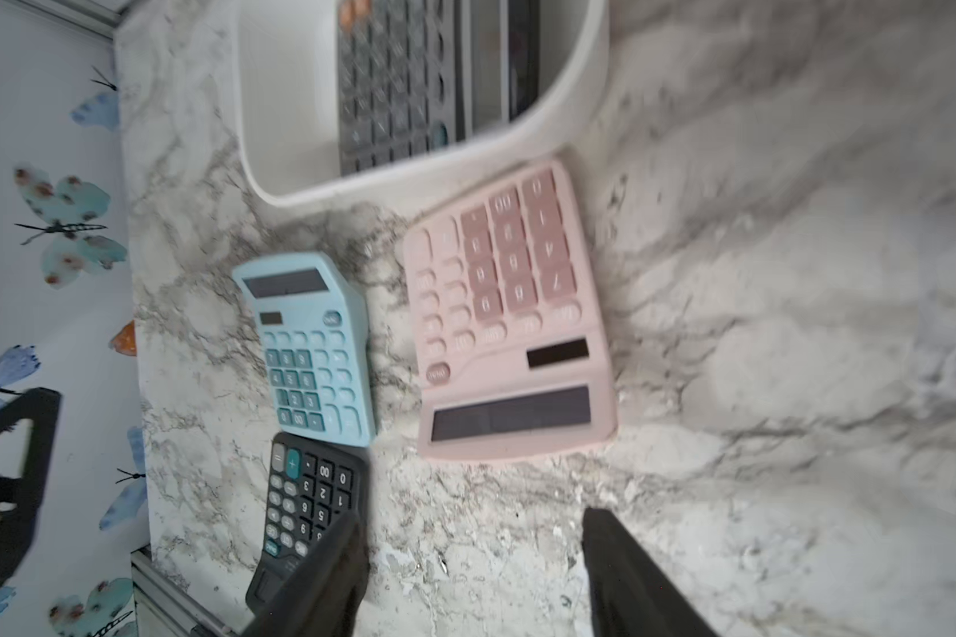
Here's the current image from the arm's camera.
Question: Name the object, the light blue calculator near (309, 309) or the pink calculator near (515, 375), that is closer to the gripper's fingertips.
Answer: pink calculator

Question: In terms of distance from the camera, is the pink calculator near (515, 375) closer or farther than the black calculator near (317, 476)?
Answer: closer

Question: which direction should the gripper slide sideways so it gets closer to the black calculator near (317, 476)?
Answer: left

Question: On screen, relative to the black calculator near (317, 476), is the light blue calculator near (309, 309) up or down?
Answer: up

